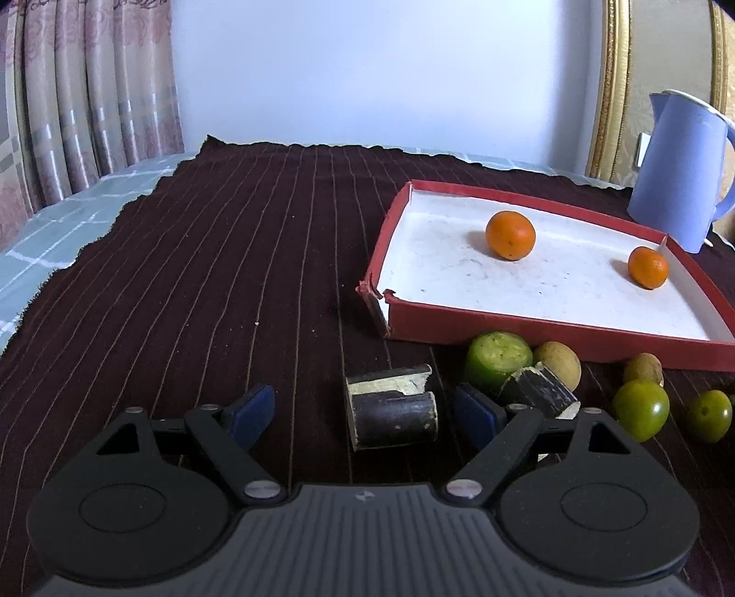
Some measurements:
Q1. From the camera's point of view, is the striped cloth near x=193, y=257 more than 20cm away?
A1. Yes

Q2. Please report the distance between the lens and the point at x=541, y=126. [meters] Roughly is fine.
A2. Around 0.70m

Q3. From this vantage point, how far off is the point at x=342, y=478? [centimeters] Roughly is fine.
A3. Around 13cm

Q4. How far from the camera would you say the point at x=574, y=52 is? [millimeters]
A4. Around 552mm

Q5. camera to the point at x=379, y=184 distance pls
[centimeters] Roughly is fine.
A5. Around 40cm

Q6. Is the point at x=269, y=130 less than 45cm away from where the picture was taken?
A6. No

